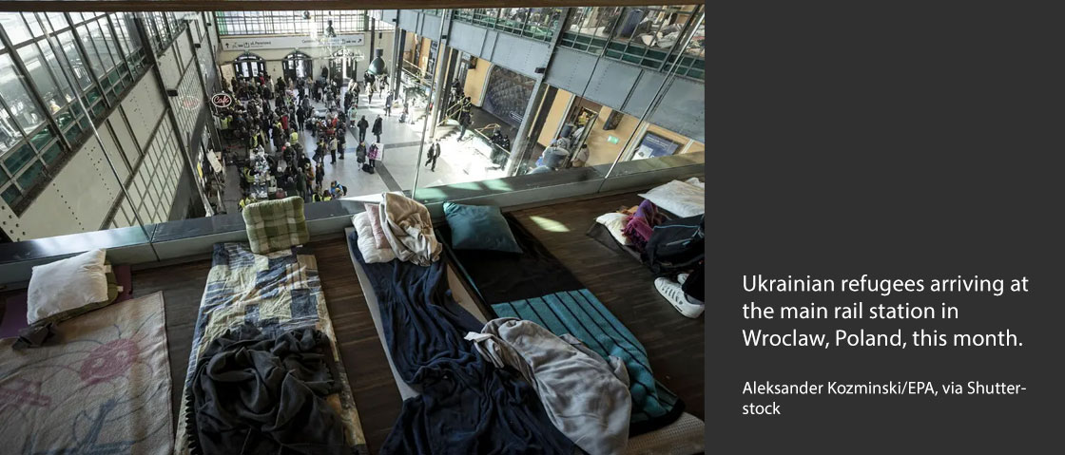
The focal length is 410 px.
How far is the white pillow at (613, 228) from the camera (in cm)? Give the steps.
Edge pixels: (595, 219), (626, 219)
True span across the line of sight: about 27.0 cm
Span in pixels = 626 - 595 = 31 px
Depth = focal length * true span / span in pixels = 410 * 27.0 / 31 = 357.1 cm
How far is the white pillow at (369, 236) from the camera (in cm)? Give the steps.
Edge pixels: (354, 214), (385, 263)
True span across the line of sight: about 37.7 cm
Span in pixels = sqrt((385 - 354)^2 + (263 - 214)^2) = 58 px
Depth = focal length * true span / span in pixels = 410 * 37.7 / 58 = 266.5 cm
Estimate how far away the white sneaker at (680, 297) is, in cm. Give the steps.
Edge pixels: (657, 278), (700, 316)
True span across the line of sight: about 40.3 cm
Span in pixels = sqrt((700 - 657)^2 + (316 - 278)^2) = 57 px
Depth = focal length * true span / span in pixels = 410 * 40.3 / 57 = 289.9 cm
